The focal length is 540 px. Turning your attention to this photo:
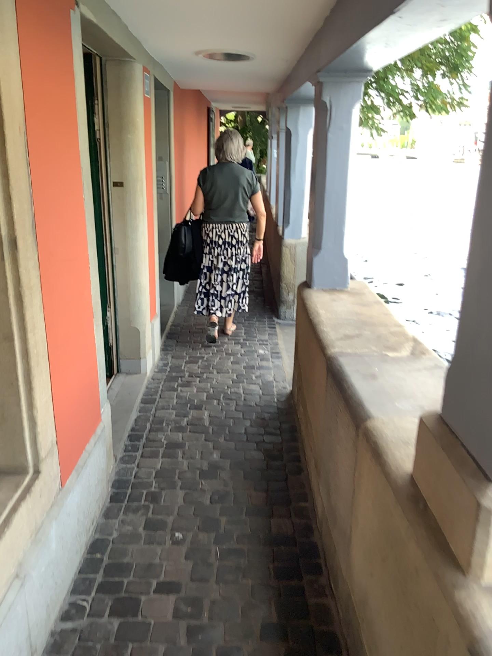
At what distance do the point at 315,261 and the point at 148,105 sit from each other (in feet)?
4.49

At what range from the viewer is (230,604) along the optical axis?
1841mm

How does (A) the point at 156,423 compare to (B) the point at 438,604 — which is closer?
(B) the point at 438,604

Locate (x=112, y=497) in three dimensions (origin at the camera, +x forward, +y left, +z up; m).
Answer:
(2.40, 0.58, -0.78)

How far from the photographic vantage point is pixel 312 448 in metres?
2.37

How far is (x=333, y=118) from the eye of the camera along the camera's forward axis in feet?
9.44

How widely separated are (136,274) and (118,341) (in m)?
0.45

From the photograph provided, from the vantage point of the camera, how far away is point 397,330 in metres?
2.36

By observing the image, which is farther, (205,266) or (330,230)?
(205,266)

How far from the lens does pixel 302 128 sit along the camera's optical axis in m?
4.47

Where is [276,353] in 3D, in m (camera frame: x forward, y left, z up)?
(4.16, -0.24, -0.25)

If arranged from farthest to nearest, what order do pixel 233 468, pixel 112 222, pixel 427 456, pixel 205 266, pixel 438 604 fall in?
pixel 205 266, pixel 112 222, pixel 233 468, pixel 427 456, pixel 438 604

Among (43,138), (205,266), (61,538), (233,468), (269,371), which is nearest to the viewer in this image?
(43,138)

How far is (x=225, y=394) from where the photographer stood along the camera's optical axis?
3.46m

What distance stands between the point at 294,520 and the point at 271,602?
0.48m

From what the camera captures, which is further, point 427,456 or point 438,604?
point 427,456

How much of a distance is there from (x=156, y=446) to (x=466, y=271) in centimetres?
212

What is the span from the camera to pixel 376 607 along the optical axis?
1.42m

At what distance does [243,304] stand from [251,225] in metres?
0.63

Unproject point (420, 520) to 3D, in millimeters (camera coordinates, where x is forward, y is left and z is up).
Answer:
(1173, -377, -429)

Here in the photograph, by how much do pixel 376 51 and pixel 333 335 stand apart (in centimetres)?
113

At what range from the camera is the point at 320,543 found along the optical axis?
2105 millimetres

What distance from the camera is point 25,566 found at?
61.2 inches
